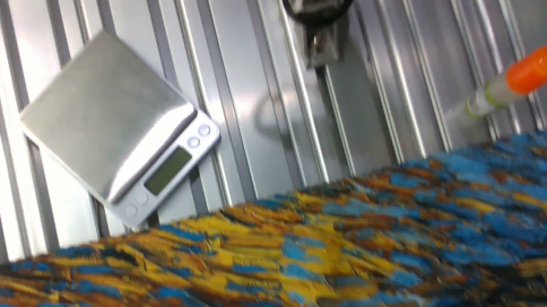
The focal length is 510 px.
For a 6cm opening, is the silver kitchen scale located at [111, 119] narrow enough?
Nope.
